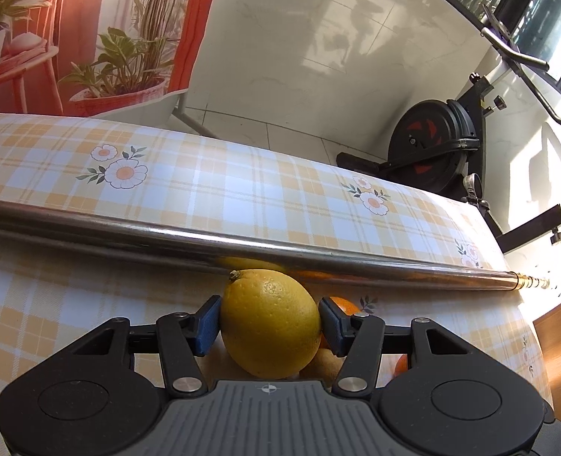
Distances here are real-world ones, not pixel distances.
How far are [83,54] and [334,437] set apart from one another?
791mm

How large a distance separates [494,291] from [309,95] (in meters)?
1.112

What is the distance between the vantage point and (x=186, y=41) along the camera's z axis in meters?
0.679

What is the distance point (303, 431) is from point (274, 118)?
51.24 inches

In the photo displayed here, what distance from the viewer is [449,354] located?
0.212 ft

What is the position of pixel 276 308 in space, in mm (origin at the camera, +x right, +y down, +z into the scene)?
(-2, 33, 112)

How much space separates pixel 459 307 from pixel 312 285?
0.578 ft

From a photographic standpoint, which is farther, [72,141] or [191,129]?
[191,129]

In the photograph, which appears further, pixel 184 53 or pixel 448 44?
pixel 448 44

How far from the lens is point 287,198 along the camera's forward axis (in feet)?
0.814

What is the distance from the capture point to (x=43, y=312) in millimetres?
111

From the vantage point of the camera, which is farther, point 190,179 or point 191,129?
point 191,129

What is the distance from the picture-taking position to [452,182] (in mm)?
890

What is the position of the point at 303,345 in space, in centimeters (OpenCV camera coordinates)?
(1.0, 5.1, 11.3)

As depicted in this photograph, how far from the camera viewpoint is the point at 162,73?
705 millimetres

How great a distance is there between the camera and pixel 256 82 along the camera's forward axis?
1070 millimetres

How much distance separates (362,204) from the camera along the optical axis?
28.5 cm

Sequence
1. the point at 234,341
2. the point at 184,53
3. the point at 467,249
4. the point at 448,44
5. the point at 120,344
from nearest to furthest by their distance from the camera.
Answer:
1. the point at 120,344
2. the point at 234,341
3. the point at 467,249
4. the point at 184,53
5. the point at 448,44

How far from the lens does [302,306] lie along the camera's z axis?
11.8cm

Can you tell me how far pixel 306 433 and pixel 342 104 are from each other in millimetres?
1340

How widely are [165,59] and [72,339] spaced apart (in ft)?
2.719

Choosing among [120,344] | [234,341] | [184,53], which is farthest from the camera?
[184,53]

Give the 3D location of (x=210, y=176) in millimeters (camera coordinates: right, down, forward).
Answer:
(-59, -45, 232)
